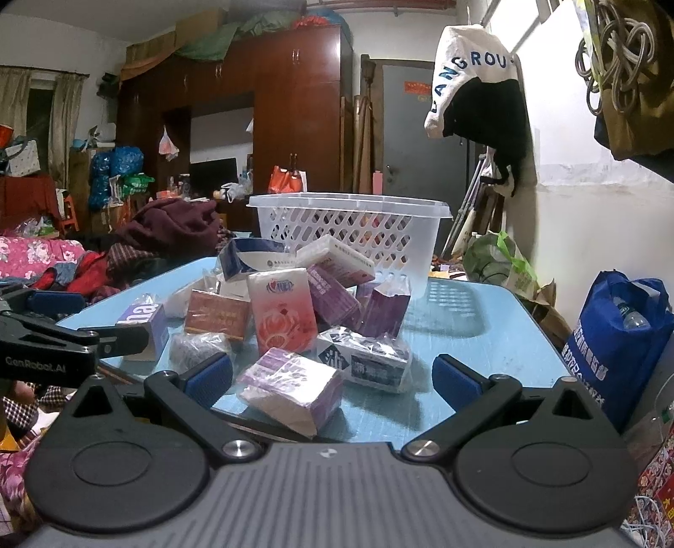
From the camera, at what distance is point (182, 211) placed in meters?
1.105

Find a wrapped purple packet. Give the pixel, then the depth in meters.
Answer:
(291, 389), 0.186 meters

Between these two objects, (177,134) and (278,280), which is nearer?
(278,280)

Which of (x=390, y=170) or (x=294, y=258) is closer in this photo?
(x=294, y=258)

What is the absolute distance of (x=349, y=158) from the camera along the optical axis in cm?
257.8

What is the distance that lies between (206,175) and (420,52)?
251.7 centimetres

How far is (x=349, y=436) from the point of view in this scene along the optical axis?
0.185 metres

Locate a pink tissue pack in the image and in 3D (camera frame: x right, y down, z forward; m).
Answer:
(282, 310), at (-0.045, 0.025, 0.267)

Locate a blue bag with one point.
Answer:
[619, 337]

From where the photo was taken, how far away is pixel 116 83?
8.438 feet

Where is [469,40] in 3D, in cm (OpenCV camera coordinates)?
(61.8, -110.5, 102.3)

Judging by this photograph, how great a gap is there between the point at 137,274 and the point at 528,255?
61.78 inches

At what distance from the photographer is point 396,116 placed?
8.146 feet

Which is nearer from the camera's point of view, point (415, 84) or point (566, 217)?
point (566, 217)

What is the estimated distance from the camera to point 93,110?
2.530m

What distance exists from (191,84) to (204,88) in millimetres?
186

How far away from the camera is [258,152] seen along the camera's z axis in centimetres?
251.8

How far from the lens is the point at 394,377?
8.37 inches

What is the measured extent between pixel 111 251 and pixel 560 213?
167.3cm

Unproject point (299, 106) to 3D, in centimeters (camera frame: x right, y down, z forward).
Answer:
(-29.3, -146.3, 232.4)
